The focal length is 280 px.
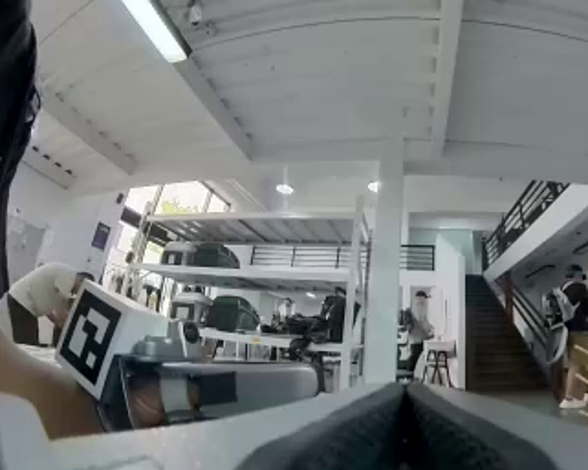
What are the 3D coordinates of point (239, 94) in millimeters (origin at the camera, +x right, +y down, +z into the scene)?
(-570, -1286, 2572)

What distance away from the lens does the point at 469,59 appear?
1.55 metres

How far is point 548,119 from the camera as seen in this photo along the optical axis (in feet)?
5.41

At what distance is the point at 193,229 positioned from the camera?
2818 mm

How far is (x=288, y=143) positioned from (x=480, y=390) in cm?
442.6

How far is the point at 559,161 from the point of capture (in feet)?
6.14

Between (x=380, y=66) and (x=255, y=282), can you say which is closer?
(x=380, y=66)

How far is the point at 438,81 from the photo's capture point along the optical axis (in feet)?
5.41

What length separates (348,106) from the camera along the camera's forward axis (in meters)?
2.39

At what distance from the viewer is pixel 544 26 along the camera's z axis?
104.4 centimetres

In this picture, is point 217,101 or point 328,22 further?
point 217,101

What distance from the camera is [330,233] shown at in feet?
7.58

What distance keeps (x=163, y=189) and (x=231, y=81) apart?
5.90 meters

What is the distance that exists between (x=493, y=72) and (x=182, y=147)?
3.49m

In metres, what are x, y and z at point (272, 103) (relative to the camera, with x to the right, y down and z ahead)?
(-0.260, -1.222, 2.591)

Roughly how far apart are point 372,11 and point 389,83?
2.036 feet

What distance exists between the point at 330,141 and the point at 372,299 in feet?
5.62

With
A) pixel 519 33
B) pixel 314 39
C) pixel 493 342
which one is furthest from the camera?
pixel 493 342

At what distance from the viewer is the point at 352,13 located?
1.58 meters

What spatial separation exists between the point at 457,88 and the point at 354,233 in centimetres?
146.9

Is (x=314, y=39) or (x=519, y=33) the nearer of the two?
(x=519, y=33)

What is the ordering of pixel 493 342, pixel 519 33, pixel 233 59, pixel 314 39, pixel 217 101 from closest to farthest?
pixel 519 33 < pixel 314 39 < pixel 233 59 < pixel 217 101 < pixel 493 342

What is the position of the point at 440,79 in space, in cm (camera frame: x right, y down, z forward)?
(94.7, -114.8, 162.9)
